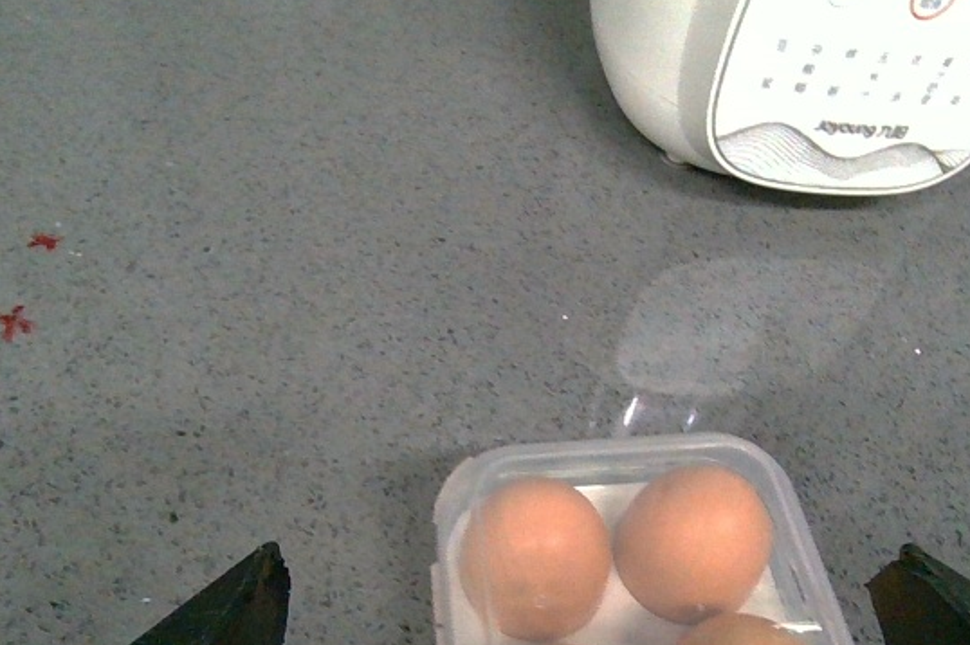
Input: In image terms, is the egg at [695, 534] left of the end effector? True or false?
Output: False.
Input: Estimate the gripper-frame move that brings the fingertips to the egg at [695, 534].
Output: 3.9cm to the right; 5.3cm down; 7.3cm forward.
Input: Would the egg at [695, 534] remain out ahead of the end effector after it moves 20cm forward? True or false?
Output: False.
